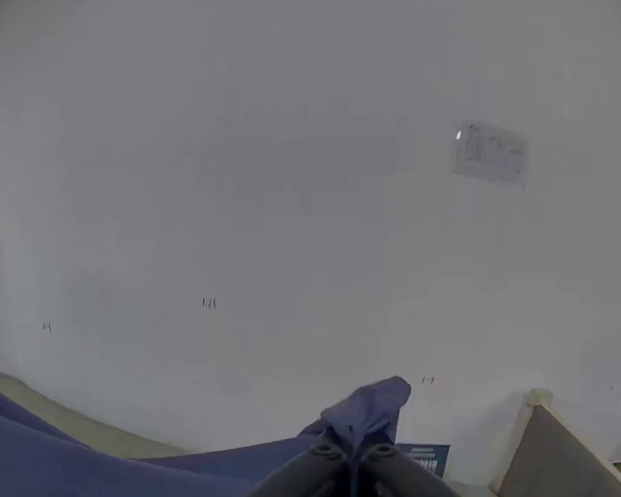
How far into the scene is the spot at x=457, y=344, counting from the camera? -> The spot at x=457, y=344 sits about 78.0 cm away.
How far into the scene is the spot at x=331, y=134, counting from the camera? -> The spot at x=331, y=134 sits about 78.8 cm away.
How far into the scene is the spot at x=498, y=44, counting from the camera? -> The spot at x=498, y=44 sits about 72.3 cm away.
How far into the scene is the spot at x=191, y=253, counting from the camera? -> The spot at x=191, y=253 sits about 83.4 cm away.
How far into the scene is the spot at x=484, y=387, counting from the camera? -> The spot at x=484, y=387 sits about 77.5 cm away.
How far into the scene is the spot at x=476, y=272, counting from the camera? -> The spot at x=476, y=272 sits about 76.8 cm away.
